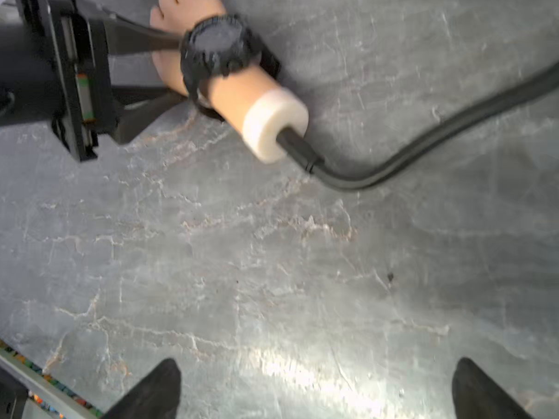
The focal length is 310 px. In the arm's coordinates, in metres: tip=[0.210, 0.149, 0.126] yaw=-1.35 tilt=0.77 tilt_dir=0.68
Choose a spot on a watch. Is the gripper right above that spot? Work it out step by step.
Watch: pixel (220, 45)
Spot straight below the gripper: (386, 325)
Gap right in the picture ≈ -0.101 m
Gap up in the picture ≈ 0.180 m
Picture right, in the arm's axes = (cos(yaw), sin(yaw)) = (cos(-1.35), sin(-1.35)) = (0.219, -0.976)
Picture up, in the arm's axes = (-sin(yaw), cos(yaw)) = (0.976, 0.219)
Move = gap right · picture right + gap up · picture up = -0.101 · (0.219, -0.976) + 0.180 · (0.976, 0.219) = (0.154, 0.138) m
Target = tip + move = (0.210, 0.149) + (0.154, 0.138) = (0.364, 0.287) m
Distance to move = √(0.154² + 0.138²) = 0.207 m
Lined up (within 0.02 m)? 0.207 ≥ 0.02, so no
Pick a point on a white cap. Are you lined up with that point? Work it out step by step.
White cap: pixel (274, 124)
Spot straight below the gripper: (386, 325)
Gap right in the picture ≈ -0.065 m
Gap up in the picture ≈ 0.124 m
Picture right, in the arm's axes = (cos(yaw), sin(yaw)) = (cos(-1.35), sin(-1.35)) = (0.219, -0.976)
Picture up, in the arm's axes = (-sin(yaw), cos(yaw)) = (0.976, 0.219)
Move = gap right · picture right + gap up · picture up = -0.065 · (0.219, -0.976) + 0.124 · (0.976, 0.219) = (0.107, 0.091) m
Target = tip + move = (0.210, 0.149) + (0.107, 0.091) = (0.317, 0.240) m
Distance to move = √(0.107² + 0.091²) = 0.140 m
Lined up (within 0.02 m)? 0.140 ≥ 0.02, so no
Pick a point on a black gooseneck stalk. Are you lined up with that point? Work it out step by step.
Black gooseneck stalk: pixel (444, 133)
Spot straight below the gripper: (386, 325)
Gap right in the picture ≈ 0.043 m
Gap up in the picture ≈ 0.114 m
Picture right, in the arm's axes = (cos(yaw), sin(yaw)) = (cos(-1.35), sin(-1.35)) = (0.219, -0.976)
Picture up, in the arm's axes = (-sin(yaw), cos(yaw)) = (0.976, 0.219)
Move = gap right · picture right + gap up · picture up = 0.043 · (0.219, -0.976) + 0.114 · (0.976, 0.219) = (0.121, -0.017) m
Target = tip + move = (0.210, 0.149) + (0.121, -0.017) = (0.331, 0.132) m
Distance to move = √(0.121² + (-0.017)²) = 0.122 m
Lined up (within 0.02 m)? 0.122 ≥ 0.02, so no
